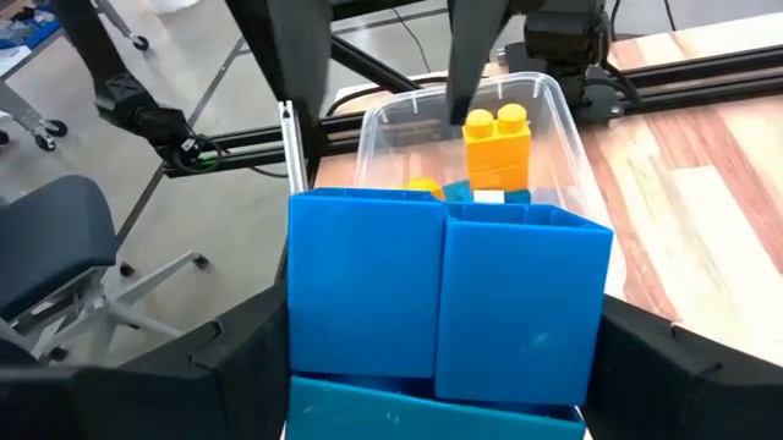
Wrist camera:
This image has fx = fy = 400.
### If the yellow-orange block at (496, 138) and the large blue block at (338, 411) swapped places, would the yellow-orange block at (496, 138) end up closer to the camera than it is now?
Yes

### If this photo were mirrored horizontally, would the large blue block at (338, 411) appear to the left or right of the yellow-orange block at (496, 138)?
Right

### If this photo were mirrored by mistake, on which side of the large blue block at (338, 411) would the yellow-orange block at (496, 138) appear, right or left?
Left

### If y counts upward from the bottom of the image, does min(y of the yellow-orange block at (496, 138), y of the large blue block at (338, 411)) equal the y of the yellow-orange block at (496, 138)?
No

